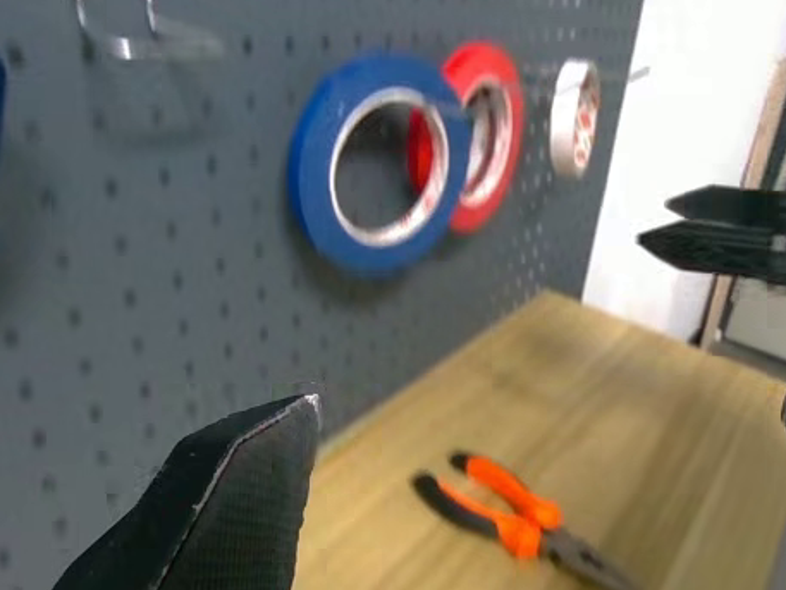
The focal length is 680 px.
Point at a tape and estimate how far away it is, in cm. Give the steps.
Position in the image: (375, 81)
Edge pixels: (360, 272), (394, 56)
Size in pixels = sqrt((394 - 360)^2 + (272 - 56)^2) = 219 px
Real size ≈ 11.3 cm
Depth = focal length * real size / size in pixels = 680 * 11.3 / 219 = 35.1 cm
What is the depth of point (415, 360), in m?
0.529
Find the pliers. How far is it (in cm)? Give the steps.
Position in the image: (532, 532)
Edge pixels: (517, 557), (547, 500)
Size in pixels = sqrt((547 - 517)^2 + (557 - 500)^2) = 64 px
Real size ≈ 4.1 cm
Depth = focal length * real size / size in pixels = 680 * 4.1 / 64 = 43.6 cm
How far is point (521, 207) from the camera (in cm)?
58.7
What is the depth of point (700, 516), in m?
0.457
